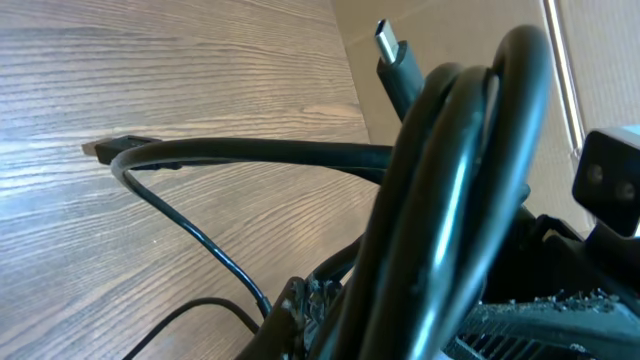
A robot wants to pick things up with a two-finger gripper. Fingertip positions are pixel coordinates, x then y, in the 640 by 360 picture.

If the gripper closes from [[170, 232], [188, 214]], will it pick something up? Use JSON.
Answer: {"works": true}

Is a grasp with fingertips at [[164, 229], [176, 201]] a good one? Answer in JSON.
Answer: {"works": true}

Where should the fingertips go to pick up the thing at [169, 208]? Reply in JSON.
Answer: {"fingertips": [[174, 236], [186, 211]]}

